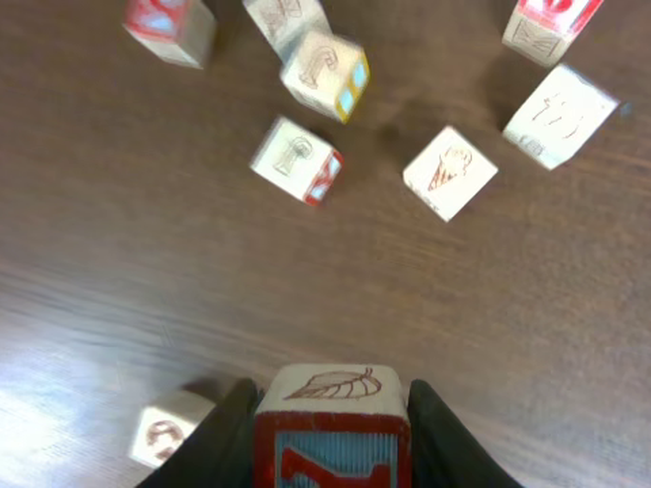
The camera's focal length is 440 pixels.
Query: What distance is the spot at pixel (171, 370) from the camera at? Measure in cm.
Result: about 25.2cm
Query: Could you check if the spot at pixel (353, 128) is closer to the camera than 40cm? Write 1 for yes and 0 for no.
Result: 1
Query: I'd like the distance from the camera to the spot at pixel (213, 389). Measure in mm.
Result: about 247mm
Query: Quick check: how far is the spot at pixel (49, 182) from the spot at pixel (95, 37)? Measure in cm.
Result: about 9.3cm
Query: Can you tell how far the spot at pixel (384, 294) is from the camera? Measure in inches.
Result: about 9.0in
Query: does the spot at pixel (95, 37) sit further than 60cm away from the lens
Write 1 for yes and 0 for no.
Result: 0
